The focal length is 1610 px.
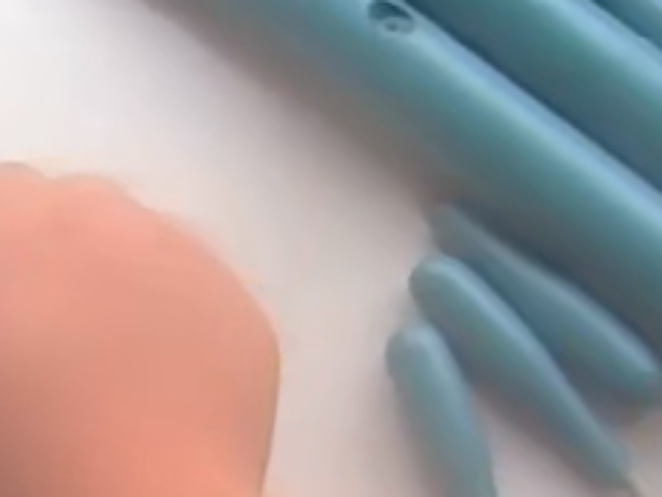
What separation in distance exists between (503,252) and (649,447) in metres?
0.105

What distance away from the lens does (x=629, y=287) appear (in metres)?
0.700

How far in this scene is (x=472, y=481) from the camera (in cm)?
69.0

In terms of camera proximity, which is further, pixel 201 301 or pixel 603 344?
pixel 603 344

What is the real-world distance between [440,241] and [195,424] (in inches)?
14.91

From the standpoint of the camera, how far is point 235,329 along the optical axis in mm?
378

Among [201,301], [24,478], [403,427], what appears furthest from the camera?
[403,427]

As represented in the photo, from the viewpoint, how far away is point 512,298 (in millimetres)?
707

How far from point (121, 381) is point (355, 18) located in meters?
0.389

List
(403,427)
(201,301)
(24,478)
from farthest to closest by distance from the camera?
(403,427) → (201,301) → (24,478)

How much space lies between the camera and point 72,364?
349 millimetres

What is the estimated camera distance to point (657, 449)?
70.0 cm

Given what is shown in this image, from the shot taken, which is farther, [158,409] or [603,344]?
[603,344]

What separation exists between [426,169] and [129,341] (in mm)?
377

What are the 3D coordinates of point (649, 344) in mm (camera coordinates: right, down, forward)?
(137, 41, 699)

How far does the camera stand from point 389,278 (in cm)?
71.6

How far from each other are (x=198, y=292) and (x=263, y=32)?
37.5cm

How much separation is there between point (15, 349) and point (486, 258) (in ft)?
1.268

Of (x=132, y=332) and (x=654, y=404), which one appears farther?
(x=654, y=404)

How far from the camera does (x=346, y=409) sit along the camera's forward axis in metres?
0.714

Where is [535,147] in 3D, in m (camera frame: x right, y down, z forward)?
(0.088, -0.044, 0.703)

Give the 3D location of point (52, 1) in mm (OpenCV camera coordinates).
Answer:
(-136, -121, 786)

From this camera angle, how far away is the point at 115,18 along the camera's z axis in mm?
777
